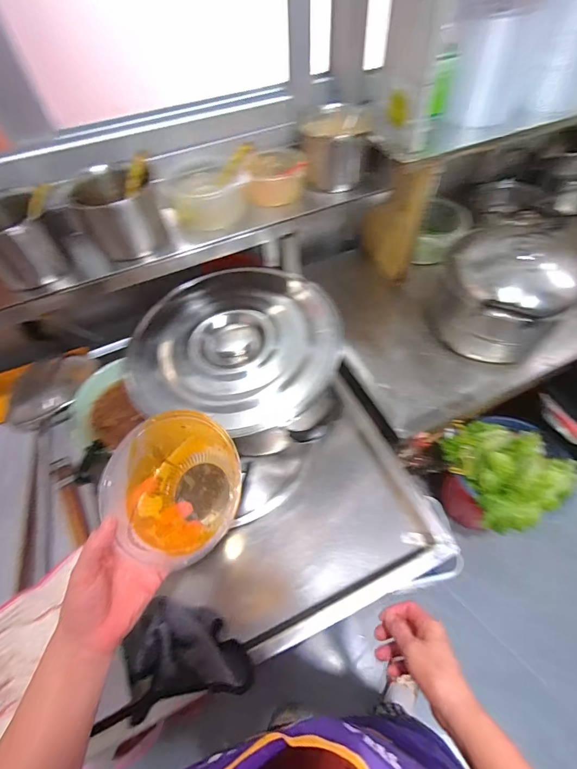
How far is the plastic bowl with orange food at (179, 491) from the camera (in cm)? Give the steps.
Edge pixels: (167, 412), (167, 573)
Real span ≈ 16.9 cm
Apparent span = 573 - 412 = 161 px
Focal length ≈ 370 px
Depth = focal length × real span / apparent span = 370 × 16.9 / 161 = 38.8 cm
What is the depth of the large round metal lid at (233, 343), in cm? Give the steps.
Edge pixels: (125, 353), (341, 353)
Real span ≈ 37.8 cm
Apparent span = 341 - 125 = 216 px
Depth = focal length × real span / apparent span = 370 × 37.8 / 216 = 64.7 cm
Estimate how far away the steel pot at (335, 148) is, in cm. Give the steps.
Edge pixels: (334, 104), (334, 193)
Real span ≈ 16.3 cm
Apparent span = 193 - 104 = 89 px
Depth = focal length × real span / apparent span = 370 × 16.3 / 89 = 67.8 cm
